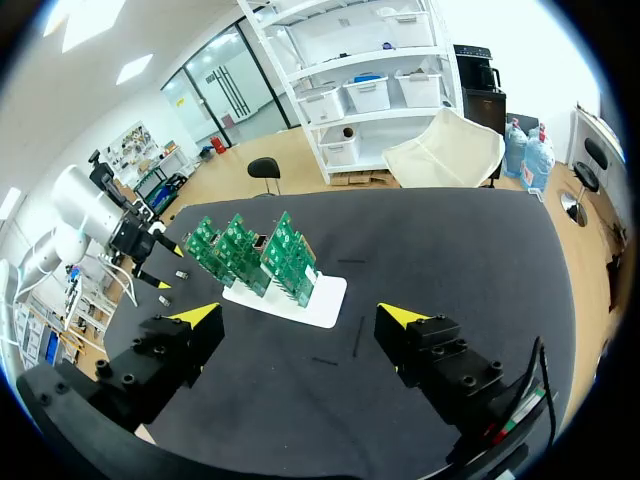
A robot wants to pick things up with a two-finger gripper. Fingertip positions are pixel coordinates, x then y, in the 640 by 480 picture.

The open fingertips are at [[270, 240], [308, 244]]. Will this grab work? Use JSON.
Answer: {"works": true}

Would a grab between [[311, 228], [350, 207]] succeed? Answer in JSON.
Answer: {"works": false, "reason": "misses"}

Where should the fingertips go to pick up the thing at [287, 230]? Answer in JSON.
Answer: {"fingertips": [[263, 277], [299, 224]]}

